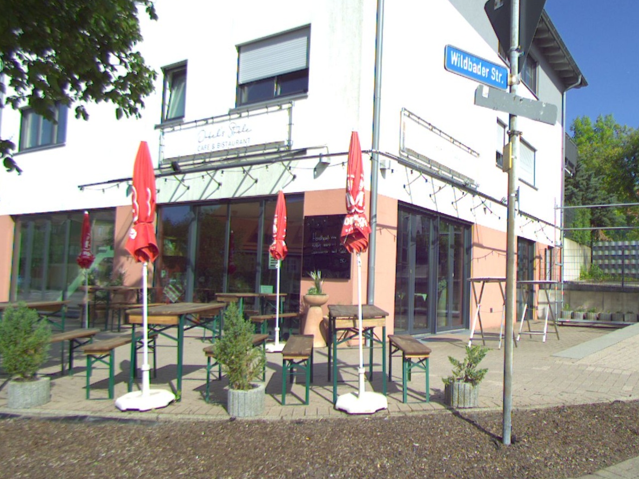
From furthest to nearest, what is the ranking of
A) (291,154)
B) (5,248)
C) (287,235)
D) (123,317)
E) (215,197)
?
(5,248)
(123,317)
(215,197)
(291,154)
(287,235)

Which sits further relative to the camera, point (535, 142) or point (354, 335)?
point (535, 142)

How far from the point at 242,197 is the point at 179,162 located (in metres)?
1.92

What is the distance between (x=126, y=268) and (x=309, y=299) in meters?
5.67

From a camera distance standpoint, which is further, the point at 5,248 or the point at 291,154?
the point at 5,248

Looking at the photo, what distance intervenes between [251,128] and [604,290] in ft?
37.9

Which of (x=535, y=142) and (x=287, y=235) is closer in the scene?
(x=287, y=235)

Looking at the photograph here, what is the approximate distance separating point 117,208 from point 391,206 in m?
6.60

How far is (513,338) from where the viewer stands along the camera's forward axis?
9.98 metres

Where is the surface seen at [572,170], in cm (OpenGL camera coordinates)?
(1021, 272, -2064)

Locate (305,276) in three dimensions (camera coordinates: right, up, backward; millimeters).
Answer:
(-214, -600, -9117)

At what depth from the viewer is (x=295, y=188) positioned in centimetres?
942

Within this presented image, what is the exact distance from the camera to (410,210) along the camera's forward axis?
1013 cm

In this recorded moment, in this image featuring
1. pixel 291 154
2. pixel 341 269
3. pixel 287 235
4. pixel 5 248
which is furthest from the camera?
pixel 5 248

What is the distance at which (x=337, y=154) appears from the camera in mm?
8378

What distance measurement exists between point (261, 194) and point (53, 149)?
743 centimetres

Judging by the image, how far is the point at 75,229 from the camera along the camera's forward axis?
254 feet

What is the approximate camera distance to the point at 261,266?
997 centimetres

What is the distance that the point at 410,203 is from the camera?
1002cm

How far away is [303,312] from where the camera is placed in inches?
347

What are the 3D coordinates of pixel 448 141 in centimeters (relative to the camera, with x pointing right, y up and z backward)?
(272, 198, -1107)

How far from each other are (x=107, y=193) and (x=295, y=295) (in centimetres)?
579

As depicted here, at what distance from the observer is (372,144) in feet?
29.3
